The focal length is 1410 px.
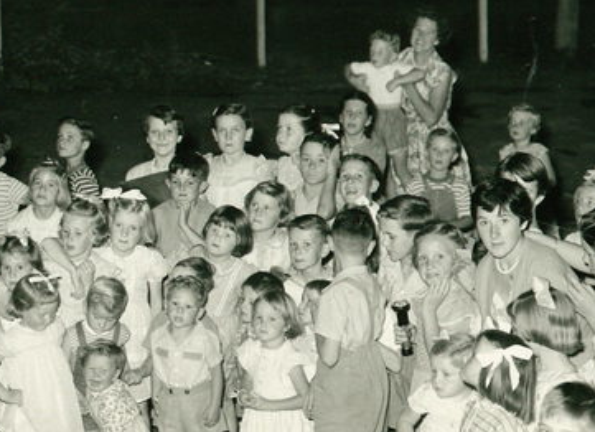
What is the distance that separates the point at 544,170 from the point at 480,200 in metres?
1.28

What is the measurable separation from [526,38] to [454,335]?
15.8 m

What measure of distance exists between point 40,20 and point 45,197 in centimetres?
1613

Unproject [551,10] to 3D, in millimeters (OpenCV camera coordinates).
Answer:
(4399, -3557, 24428)

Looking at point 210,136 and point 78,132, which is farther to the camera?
point 210,136

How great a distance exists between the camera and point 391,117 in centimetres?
941

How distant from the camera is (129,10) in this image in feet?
80.8

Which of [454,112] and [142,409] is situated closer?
[142,409]

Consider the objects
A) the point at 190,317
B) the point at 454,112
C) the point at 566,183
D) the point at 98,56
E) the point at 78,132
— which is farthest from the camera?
the point at 98,56

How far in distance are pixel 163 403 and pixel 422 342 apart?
1284 millimetres

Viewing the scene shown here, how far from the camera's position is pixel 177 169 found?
7.69 metres

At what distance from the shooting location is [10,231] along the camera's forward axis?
24.5 ft

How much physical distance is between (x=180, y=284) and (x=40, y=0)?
1992 centimetres

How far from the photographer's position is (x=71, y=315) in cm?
689

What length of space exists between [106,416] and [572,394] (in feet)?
9.17

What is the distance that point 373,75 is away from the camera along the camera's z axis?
30.8ft

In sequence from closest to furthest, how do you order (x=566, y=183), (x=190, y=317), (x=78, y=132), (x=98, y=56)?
(x=190, y=317)
(x=78, y=132)
(x=566, y=183)
(x=98, y=56)

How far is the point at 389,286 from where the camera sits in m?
6.74

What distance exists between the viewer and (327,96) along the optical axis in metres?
16.9

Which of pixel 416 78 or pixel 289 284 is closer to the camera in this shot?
pixel 289 284

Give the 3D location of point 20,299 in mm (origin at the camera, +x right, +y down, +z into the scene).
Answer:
(-1278, 384, 6508)

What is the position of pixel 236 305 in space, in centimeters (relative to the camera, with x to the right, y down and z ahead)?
(-30, 43, 683)

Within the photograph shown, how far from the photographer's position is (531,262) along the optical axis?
6.06 m
